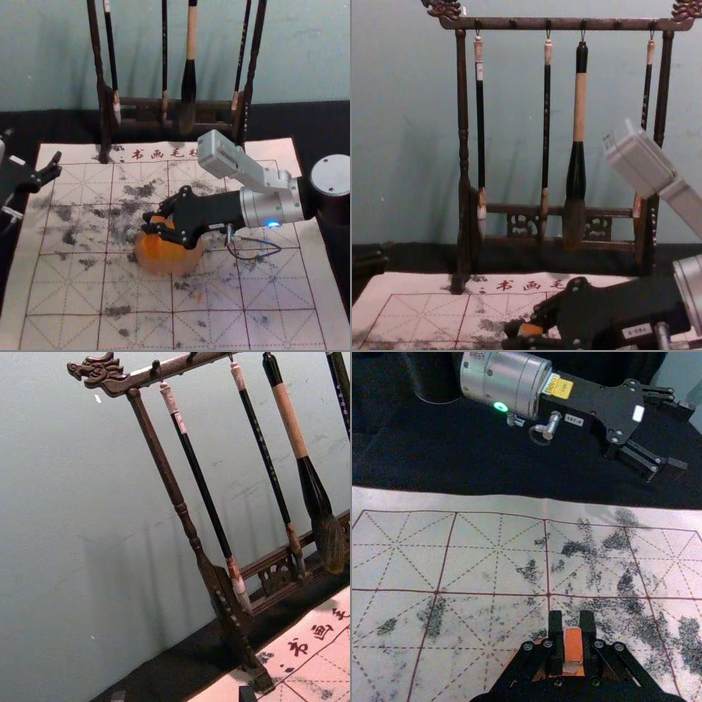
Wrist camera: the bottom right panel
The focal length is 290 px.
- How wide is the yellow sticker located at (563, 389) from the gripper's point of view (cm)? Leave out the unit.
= 2.3
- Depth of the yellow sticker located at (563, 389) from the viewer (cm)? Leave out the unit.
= 26.7
